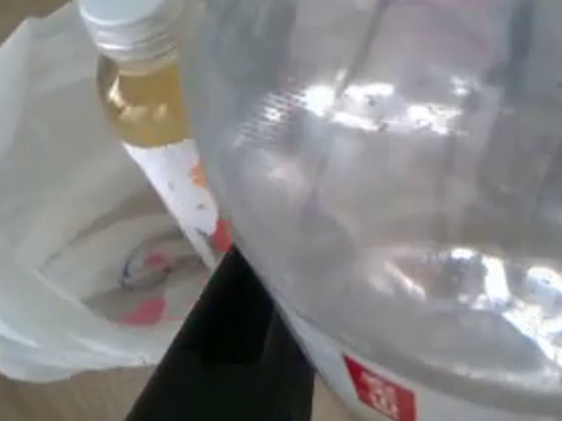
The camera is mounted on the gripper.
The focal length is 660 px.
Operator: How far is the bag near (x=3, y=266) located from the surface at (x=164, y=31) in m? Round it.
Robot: 0.14
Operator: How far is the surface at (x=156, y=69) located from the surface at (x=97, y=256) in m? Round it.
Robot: 0.17
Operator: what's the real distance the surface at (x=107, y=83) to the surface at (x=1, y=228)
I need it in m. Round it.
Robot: 0.11
